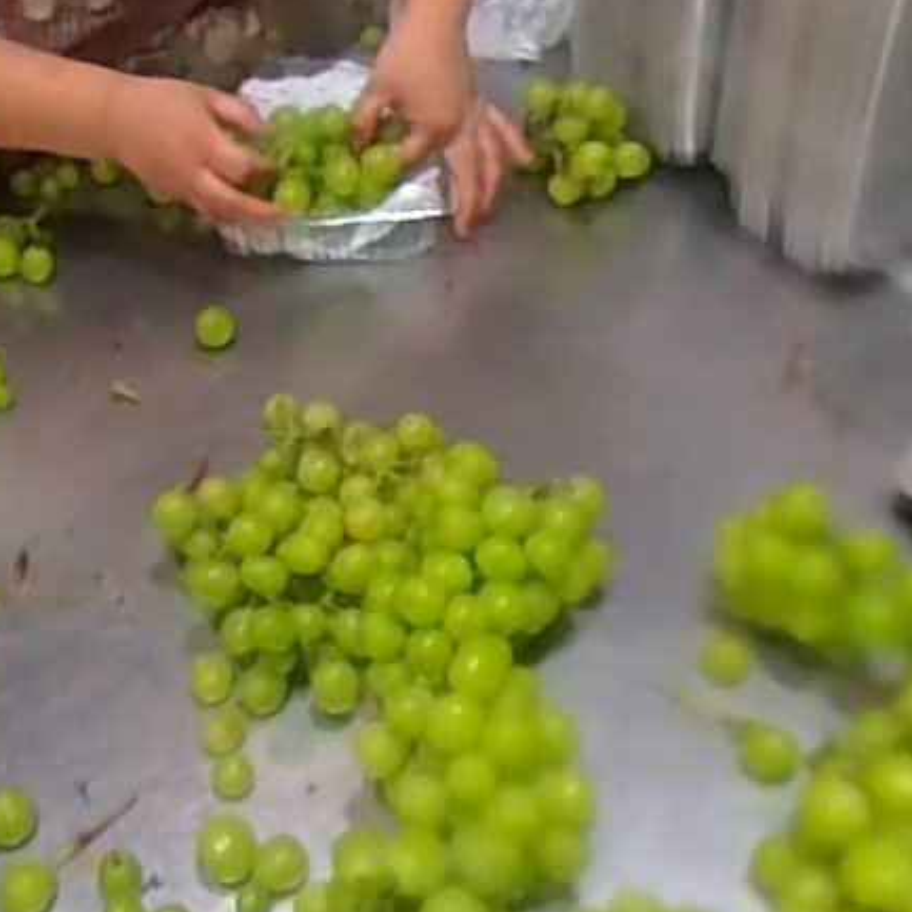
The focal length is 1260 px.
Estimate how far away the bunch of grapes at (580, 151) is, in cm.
98.3
